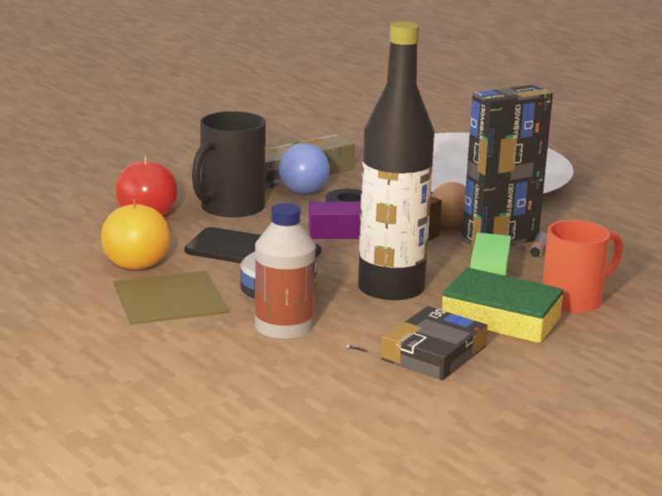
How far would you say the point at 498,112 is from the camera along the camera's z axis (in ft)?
5.074

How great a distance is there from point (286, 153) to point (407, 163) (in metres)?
0.357

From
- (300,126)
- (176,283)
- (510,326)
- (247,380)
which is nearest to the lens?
(247,380)

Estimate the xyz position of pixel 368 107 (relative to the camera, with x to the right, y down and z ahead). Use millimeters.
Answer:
(60, -224, 2124)

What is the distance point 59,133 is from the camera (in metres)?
1.966

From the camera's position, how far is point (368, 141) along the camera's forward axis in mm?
1430

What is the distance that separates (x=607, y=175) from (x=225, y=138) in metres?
0.561

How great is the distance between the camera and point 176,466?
1168 millimetres

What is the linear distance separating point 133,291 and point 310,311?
8.40 inches

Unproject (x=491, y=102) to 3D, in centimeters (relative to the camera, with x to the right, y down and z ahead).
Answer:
(18.5, -16.7, 153.7)

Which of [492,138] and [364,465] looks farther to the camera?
[492,138]

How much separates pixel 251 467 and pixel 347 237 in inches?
20.34

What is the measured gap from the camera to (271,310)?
1.383 meters

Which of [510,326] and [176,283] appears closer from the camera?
[510,326]

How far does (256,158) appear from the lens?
1.674m

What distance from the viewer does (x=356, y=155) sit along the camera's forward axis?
191.4cm

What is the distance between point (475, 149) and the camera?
5.187 feet

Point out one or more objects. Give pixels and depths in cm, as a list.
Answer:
- ball (451, 203): 164.6 cm
- bottle (396, 179): 142.6 cm
